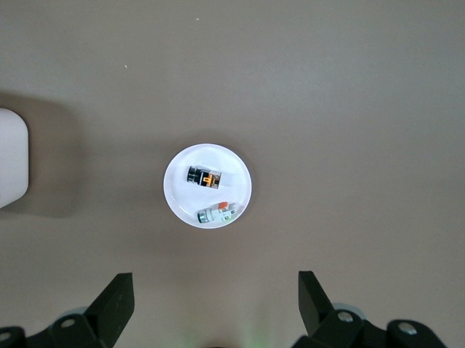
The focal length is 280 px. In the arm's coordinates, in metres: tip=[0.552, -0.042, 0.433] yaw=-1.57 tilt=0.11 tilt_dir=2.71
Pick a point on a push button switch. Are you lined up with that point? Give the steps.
Push button switch: at (218, 213)
Spot straight below the gripper: (236, 159)
Error right in the image ≈ -0.039 m
Error up in the image ≈ -0.110 m
Image right, in the arm's axes = (cos(yaw), sin(yaw)) = (cos(-1.57), sin(-1.57)) = (0.001, -1.000)
Image up, in the arm's axes = (-sin(yaw), cos(yaw)) = (1.000, 0.001)
Move = error right × image right + error up × image up = -0.039 × (0.001, -1.000) + (-0.110) × (1.000, 0.001) = (-0.110, 0.039) m
New position = tip + move = (0.552, -0.042) + (-0.110, 0.039) = (0.442, -0.003) m
Length of the move = √((-0.110)² + 0.039²) = 0.117 m
Lined up (within 0.02 m)? 0.117 ≥ 0.02, so no
